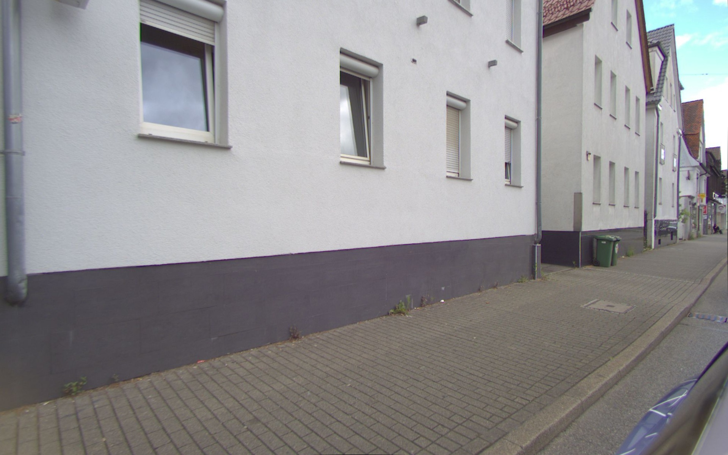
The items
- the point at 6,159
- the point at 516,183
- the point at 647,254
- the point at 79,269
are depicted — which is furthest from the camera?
the point at 647,254

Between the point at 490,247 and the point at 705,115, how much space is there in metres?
39.7

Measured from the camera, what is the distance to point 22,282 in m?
2.65

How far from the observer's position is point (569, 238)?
11.4m

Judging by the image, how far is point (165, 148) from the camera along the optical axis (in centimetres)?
343

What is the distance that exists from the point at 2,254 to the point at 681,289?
10.9m

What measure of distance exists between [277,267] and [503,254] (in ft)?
17.7

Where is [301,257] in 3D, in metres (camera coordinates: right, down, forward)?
(-0.67, 0.39, 4.40)

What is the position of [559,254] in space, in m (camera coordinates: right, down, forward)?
(6.18, 0.94, 11.63)

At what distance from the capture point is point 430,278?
6133 mm

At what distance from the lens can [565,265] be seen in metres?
11.1

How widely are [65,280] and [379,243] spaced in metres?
3.51

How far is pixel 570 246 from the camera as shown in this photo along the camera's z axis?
11.4 metres

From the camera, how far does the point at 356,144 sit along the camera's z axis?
19.5 feet

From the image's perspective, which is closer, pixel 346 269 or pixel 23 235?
pixel 23 235

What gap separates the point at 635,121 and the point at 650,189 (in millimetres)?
5776

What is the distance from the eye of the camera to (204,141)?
12.8 feet

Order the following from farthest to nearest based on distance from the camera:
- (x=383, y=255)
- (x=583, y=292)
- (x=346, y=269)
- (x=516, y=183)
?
(x=516, y=183)
(x=583, y=292)
(x=383, y=255)
(x=346, y=269)

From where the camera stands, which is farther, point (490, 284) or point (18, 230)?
point (490, 284)

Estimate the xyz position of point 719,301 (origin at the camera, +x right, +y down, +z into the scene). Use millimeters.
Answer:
(6871, 1433, 7185)

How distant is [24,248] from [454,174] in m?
5.66

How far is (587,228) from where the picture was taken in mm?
11323

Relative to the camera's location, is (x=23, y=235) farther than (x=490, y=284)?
No
